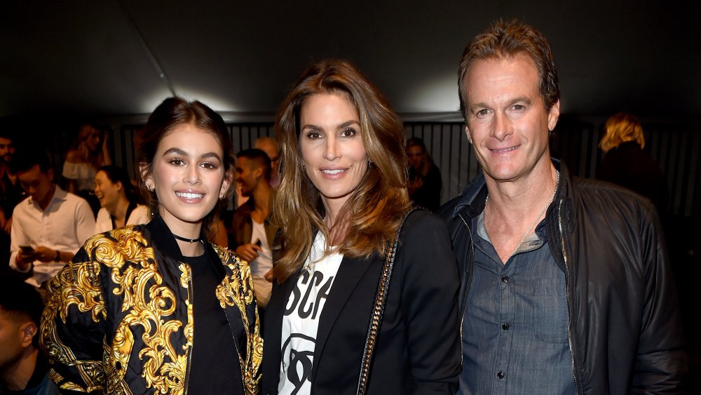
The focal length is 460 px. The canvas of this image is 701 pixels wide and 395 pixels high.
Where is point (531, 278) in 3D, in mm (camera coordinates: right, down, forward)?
(585, 263, 1500)

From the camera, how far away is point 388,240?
1.45 metres

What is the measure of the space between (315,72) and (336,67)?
81mm

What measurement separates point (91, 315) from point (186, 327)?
11.8 inches

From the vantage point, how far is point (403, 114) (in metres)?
8.56

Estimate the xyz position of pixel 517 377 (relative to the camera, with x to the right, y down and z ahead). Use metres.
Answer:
(0.52, 0.56, 1.45)

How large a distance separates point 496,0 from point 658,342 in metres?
6.43

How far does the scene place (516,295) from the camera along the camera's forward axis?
1.49m

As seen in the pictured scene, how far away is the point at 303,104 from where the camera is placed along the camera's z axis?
1.66 m

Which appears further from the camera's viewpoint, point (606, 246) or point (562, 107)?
point (562, 107)

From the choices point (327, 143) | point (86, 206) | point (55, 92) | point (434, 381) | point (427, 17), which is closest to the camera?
point (434, 381)

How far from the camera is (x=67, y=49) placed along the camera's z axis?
26.8 ft

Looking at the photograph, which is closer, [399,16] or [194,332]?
[194,332]

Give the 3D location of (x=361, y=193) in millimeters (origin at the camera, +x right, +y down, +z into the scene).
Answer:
(39, -13, 1656)

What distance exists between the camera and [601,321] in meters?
1.38

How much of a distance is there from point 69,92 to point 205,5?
3.52 metres

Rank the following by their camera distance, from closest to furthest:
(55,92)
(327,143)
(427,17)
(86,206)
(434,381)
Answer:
(434,381), (327,143), (86,206), (427,17), (55,92)

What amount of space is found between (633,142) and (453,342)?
3.54m

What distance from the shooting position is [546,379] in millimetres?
1440

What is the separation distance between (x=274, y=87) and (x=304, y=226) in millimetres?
7165

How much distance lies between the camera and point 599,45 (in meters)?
7.03

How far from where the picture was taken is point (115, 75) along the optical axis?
861 cm

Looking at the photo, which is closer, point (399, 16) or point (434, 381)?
point (434, 381)
